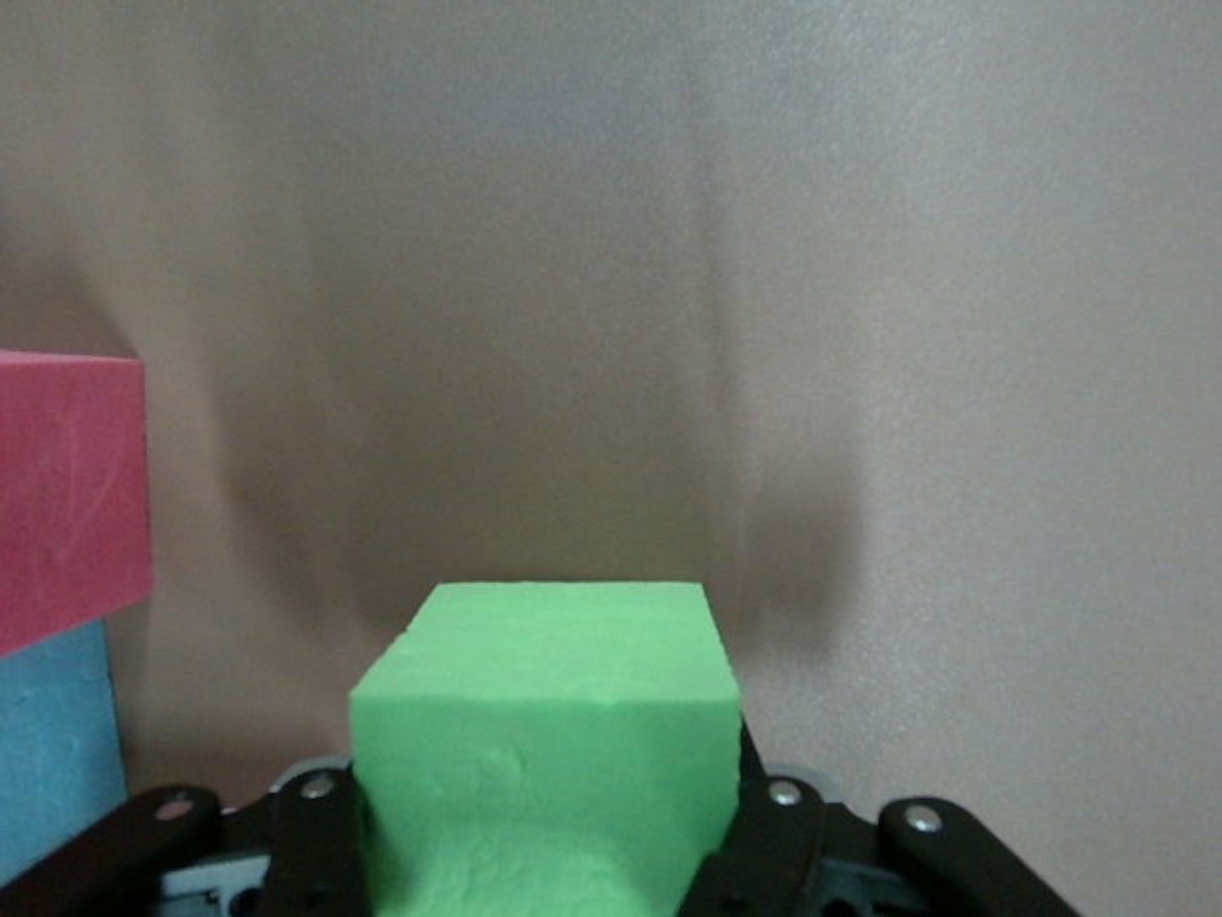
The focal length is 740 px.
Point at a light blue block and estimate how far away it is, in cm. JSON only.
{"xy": [62, 765], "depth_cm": 17.5}
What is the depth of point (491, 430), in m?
0.166
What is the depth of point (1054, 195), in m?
0.143
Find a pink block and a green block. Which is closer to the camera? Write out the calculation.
Pink block: at (73, 467), depth ≈ 15.8 cm
Green block: at (545, 730), depth ≈ 10.6 cm
Comparison: 10.6 < 15.8
Closer: green block
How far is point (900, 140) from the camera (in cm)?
14.6
